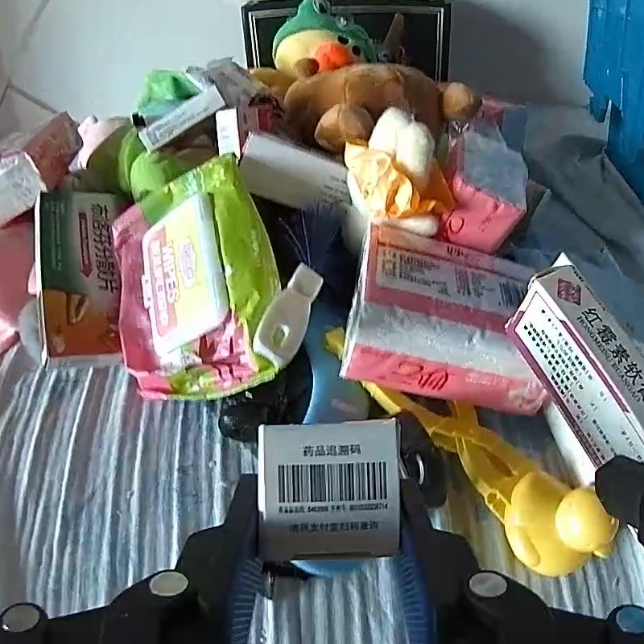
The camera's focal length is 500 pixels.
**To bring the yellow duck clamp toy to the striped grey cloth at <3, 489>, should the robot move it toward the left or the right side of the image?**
left

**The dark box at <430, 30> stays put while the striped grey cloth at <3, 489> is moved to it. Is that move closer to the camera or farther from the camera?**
farther

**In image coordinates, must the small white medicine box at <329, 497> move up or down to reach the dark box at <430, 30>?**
up

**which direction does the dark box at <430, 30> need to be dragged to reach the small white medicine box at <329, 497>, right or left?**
left

